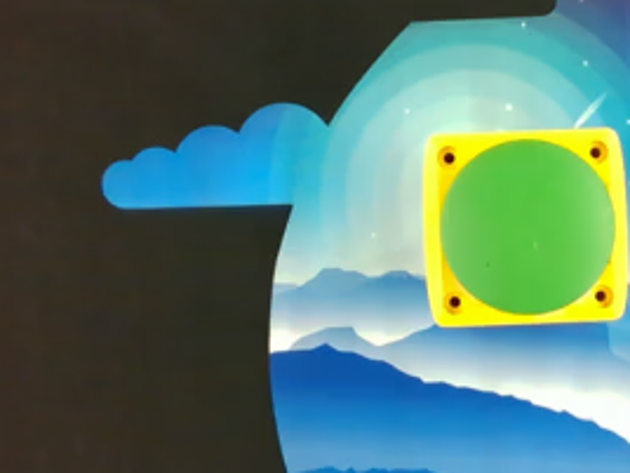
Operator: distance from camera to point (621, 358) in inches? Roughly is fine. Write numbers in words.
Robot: seventeen inches
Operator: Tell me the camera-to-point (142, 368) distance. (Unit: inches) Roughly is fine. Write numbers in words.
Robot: eighteen inches
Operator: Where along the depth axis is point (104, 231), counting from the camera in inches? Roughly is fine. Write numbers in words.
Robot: eighteen inches
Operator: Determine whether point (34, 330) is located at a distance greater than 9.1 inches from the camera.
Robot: yes
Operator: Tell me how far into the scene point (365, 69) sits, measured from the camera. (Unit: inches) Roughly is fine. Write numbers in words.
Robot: seventeen inches
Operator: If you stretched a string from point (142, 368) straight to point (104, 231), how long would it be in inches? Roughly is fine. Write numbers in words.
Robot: two inches
